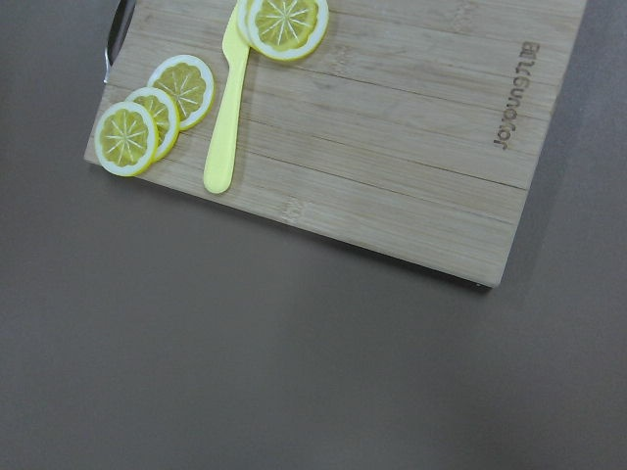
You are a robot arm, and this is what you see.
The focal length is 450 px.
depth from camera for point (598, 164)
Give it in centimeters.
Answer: 28.3 centimeters.
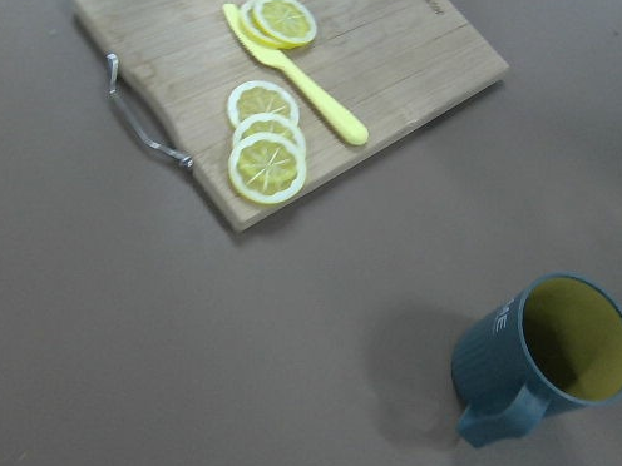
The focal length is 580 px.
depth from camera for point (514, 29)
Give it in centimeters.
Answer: 62.0 centimeters.
